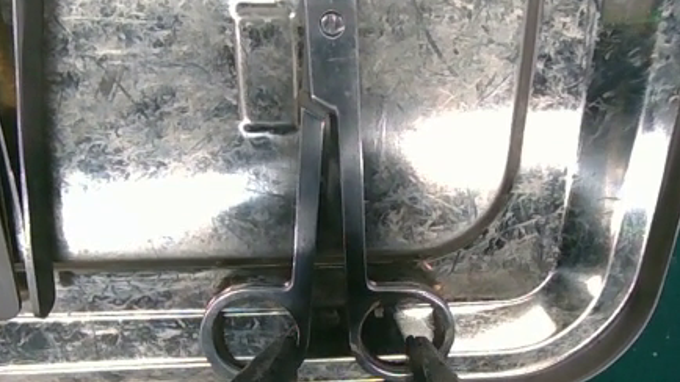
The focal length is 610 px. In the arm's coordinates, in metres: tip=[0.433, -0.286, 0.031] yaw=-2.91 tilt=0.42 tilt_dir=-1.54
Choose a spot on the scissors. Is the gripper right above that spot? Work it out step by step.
Scissors: at (332, 96)
Spot straight below the gripper: (351, 334)
Gap right in the picture ~ -0.004 m
Gap up in the picture ~ 0.058 m
Picture right, in the arm's axes = (cos(yaw), sin(yaw)) = (cos(-2.91), sin(-2.91)) = (-0.973, -0.230)
Picture up, in the arm's axes = (-sin(yaw), cos(yaw)) = (0.230, -0.973)
Move = gap right * picture right + gap up * picture up = -0.004 * (-0.973, -0.230) + 0.058 * (0.230, -0.973) = (0.017, -0.056) m
New position = tip + move = (0.433, -0.286) + (0.017, -0.056) = (0.450, -0.342) m
Distance to move = sqrt(0.017**2 + (-0.056)**2) = 0.059 m
Lined up (within 0.02 m)? 0.059 >= 0.02, so no
